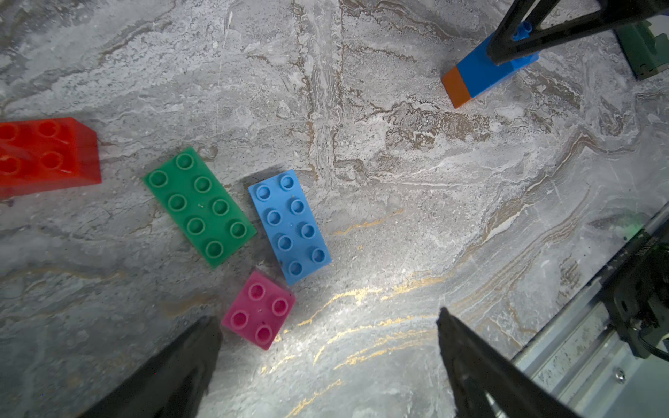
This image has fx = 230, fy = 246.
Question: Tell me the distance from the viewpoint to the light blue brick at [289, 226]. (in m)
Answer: 0.151 metres

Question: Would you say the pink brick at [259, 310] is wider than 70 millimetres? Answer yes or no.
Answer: no

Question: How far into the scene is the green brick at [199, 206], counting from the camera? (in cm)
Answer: 13.7 centimetres

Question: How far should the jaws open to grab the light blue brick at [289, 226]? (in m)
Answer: 0.031 metres

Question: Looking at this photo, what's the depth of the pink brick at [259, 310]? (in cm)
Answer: 13.9 centimetres

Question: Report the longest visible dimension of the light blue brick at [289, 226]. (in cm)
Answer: 6.4 centimetres

